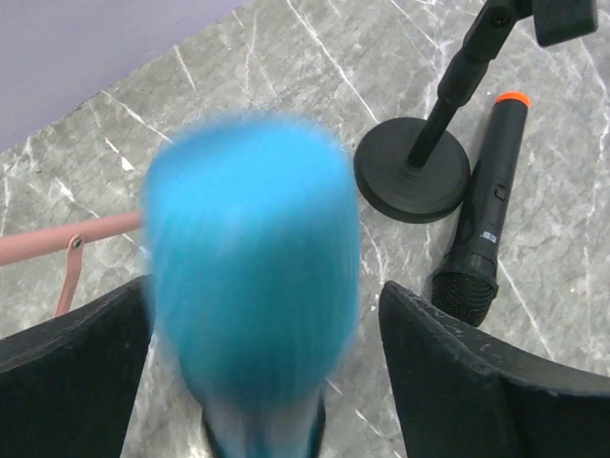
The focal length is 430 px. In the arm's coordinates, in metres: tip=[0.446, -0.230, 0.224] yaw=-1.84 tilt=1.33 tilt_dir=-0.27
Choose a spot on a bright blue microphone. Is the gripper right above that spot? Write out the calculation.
Bright blue microphone: at (260, 355)
Going straight down, the gripper lands at: (272, 371)
Offset right in the picture ≈ 0.000 m
Offset up in the picture ≈ -0.027 m, ignoring height (the point only appears above the landing spot because of the viewpoint)
Picture right, in the arm's axes = (cos(yaw), sin(yaw)) = (cos(-1.84), sin(-1.84)) = (-0.266, -0.964)
Picture up, in the arm's axes = (-sin(yaw), cos(yaw)) = (0.964, -0.266)
Move = offset right × picture right + offset up × picture up = 0.000 × (-0.266, -0.964) + (-0.027) × (0.964, -0.266) = (-0.026, 0.007) m
Goal = tip + move = (0.446, -0.230) + (-0.026, 0.007) = (0.420, -0.223) m
Length of the move = √((-0.026)² + 0.007²) = 0.027 m
Lined up (within 0.02 m)? 0.027 ≥ 0.02, so no
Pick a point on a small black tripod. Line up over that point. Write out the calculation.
Small black tripod: at (411, 157)
Going straight down, the gripper lands at: (272, 371)
Offset right in the picture ≈ 0.122 m
Offset up in the picture ≈ 0.183 m
Picture right, in the arm's axes = (cos(yaw), sin(yaw)) = (cos(-1.84), sin(-1.84)) = (-0.266, -0.964)
Picture up, in the arm's axes = (-sin(yaw), cos(yaw)) = (0.964, -0.266)
Move = offset right × picture right + offset up × picture up = 0.122 × (-0.266, -0.964) + 0.183 × (0.964, -0.266) = (0.144, -0.166) m
Goal = tip + move = (0.446, -0.230) + (0.144, -0.166) = (0.590, -0.396) m
Length of the move = √(0.144² + (-0.166)²) = 0.220 m
Lined up to begin with (within 0.02 m)? 0.220 ≥ 0.02, so no
